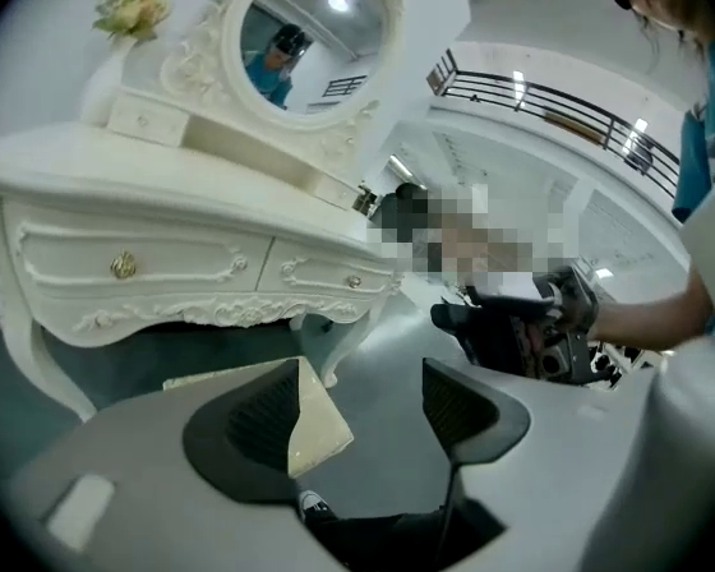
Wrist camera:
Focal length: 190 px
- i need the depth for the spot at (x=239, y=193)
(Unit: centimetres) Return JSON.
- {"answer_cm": 23.6}
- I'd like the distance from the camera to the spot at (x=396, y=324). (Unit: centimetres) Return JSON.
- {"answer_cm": 186.4}
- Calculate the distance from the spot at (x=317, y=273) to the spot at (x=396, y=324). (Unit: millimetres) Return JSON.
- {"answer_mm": 1606}
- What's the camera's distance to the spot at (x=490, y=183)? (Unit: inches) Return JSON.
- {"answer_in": 119.5}
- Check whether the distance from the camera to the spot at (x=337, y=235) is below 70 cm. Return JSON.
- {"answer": true}
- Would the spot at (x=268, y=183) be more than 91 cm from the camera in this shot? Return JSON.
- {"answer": false}
